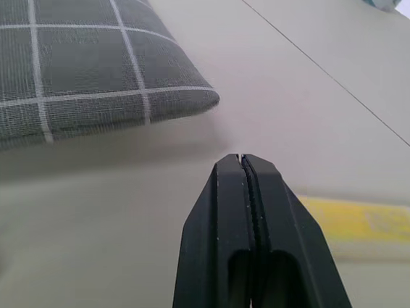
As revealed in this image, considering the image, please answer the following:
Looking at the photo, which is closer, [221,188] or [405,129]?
[221,188]

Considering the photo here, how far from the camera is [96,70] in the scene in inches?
4.78

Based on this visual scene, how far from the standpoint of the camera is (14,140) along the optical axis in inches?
3.90

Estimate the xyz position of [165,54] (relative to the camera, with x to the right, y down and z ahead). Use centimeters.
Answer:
(-2.0, -5.1, 14.5)

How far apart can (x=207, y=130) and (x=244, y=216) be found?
88 millimetres

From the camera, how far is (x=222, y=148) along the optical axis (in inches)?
5.67

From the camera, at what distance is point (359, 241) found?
0.129 meters

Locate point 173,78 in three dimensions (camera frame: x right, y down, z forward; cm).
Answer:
(-1.5, -3.5, 13.4)

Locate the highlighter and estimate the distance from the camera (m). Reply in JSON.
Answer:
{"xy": [367, 227], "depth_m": 0.134}

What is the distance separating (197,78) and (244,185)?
86 millimetres

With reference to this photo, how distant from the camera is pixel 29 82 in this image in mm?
109

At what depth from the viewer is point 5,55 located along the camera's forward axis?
4.50 inches

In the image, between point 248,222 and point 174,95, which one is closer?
point 248,222

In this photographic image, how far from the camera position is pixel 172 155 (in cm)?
12.8

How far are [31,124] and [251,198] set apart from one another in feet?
0.266

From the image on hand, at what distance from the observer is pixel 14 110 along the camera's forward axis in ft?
0.329

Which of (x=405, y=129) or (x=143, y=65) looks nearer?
(x=143, y=65)

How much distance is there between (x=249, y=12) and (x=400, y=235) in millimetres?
240
